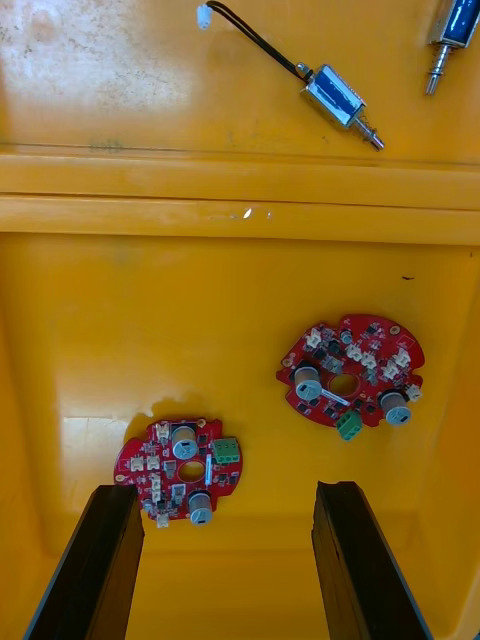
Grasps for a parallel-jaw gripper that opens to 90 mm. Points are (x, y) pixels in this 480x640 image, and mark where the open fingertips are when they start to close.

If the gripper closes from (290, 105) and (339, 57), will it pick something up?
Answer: Yes

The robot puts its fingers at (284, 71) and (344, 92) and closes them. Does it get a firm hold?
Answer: No

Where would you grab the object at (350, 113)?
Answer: [[315, 139], [365, 77]]

